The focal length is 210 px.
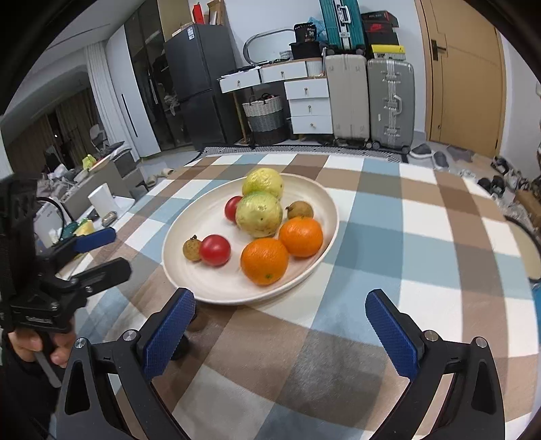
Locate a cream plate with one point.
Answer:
(189,233)

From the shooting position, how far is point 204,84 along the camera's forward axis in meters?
1.604

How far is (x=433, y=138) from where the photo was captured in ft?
5.216

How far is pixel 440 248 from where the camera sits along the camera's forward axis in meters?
0.182

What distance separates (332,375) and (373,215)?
19.0cm

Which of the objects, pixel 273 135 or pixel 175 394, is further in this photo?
pixel 273 135

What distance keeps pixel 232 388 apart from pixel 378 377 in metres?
0.111

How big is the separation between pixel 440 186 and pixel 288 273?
0.946ft

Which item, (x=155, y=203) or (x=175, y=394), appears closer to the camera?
(x=175, y=394)

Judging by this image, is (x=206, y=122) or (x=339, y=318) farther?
(x=206, y=122)

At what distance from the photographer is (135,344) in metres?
0.058

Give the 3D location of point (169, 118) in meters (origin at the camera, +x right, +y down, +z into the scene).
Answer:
(-1.519, -1.578, 2.221)

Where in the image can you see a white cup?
[101, 198]

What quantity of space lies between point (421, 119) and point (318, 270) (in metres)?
2.284

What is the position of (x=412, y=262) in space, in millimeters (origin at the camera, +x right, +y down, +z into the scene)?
(134, 29, 180)

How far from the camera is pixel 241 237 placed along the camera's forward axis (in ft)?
0.812

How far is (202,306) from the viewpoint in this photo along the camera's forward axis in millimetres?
189

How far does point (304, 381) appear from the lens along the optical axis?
0.124 meters

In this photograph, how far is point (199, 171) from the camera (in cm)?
45.4
